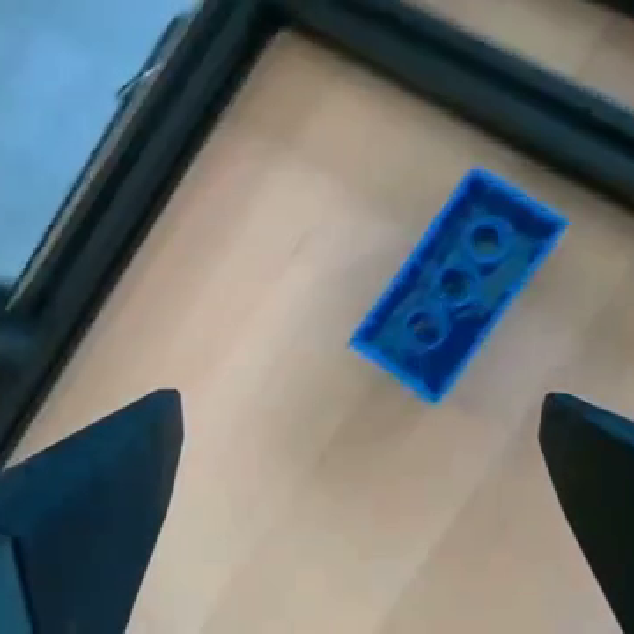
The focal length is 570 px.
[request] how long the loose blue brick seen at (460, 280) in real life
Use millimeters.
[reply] Best guess, 65 millimeters.
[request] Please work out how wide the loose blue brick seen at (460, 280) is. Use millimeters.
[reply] Around 31 millimeters, I'd say.
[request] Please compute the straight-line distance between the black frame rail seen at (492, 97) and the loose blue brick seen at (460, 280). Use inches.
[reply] Close to 2.5 inches.
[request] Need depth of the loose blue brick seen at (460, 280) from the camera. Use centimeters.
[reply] Around 17.2 centimeters.
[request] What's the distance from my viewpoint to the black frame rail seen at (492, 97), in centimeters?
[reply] That's 18.7 centimeters.
